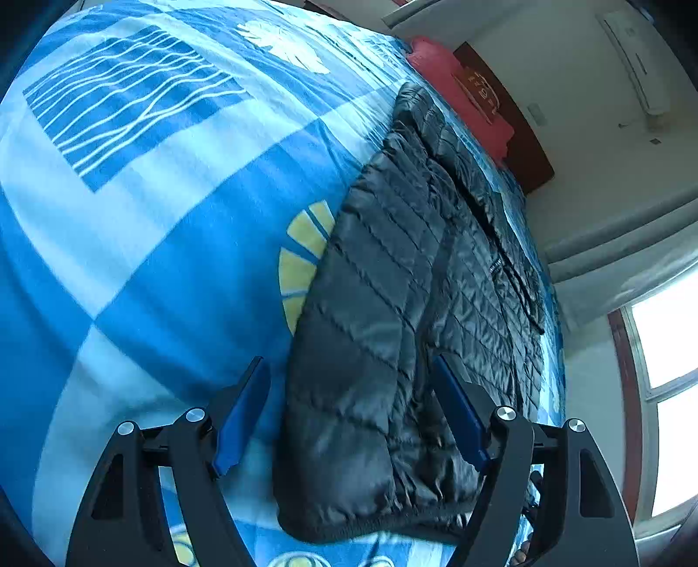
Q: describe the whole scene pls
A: A two-fingered gripper is over a bed with patterned bedding, and a dark quilted garment is laid out on it. A red item rests near the headboard at the far end. There's a bright window with curtains on the right and a white air-conditioner-like unit high on the wall.
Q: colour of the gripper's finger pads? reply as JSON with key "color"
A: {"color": "blue"}
Q: How far away does the spot at (463, 96) sit from the point where this was shot? (Unit: inches) Round it.
A: approximately 41 inches
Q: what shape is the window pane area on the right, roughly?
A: Roughly rectangular
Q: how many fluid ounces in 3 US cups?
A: 3 US cups is 24 US fluid ounces.
